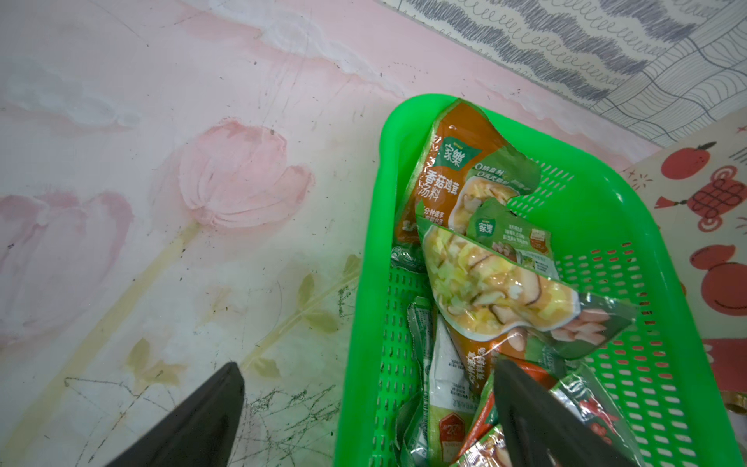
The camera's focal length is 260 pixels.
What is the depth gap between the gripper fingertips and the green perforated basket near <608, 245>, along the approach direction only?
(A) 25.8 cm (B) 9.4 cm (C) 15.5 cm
C

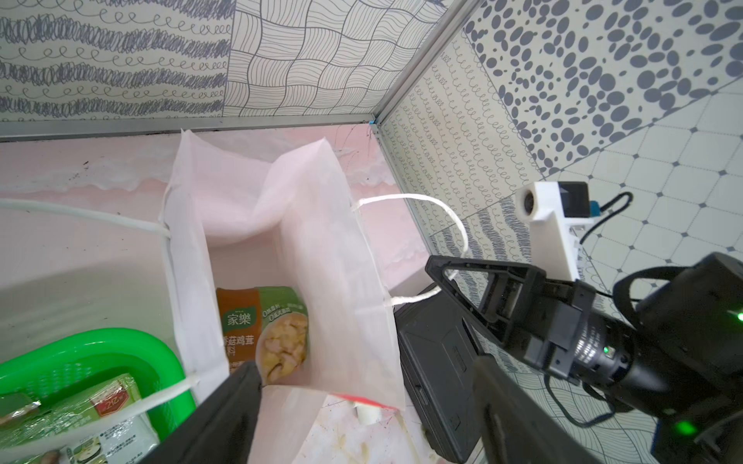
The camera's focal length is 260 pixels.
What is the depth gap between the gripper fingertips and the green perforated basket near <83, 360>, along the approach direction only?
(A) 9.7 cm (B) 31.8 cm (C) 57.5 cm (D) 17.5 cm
A

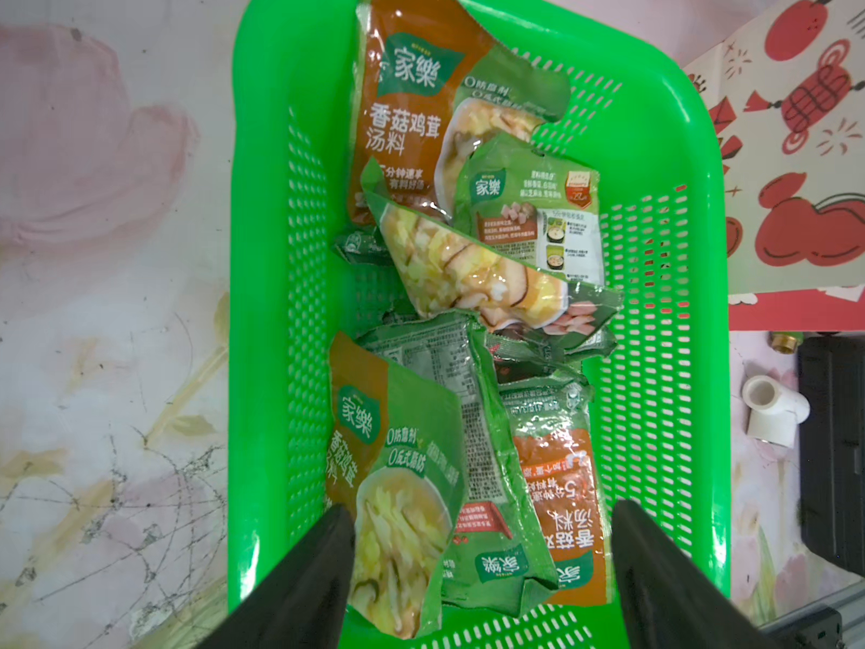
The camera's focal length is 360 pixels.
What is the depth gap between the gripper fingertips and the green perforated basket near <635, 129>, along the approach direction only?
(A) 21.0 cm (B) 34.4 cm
A

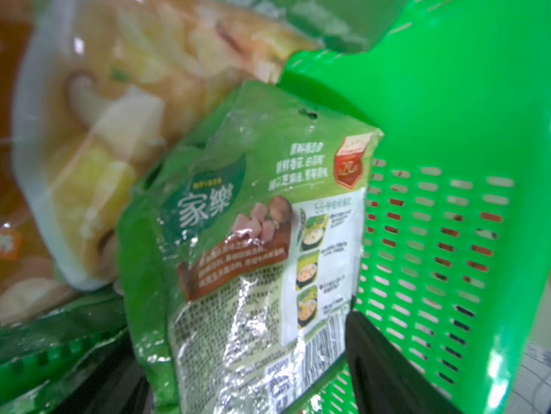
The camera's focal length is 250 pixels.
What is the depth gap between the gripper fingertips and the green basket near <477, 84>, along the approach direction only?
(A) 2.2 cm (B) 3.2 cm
B

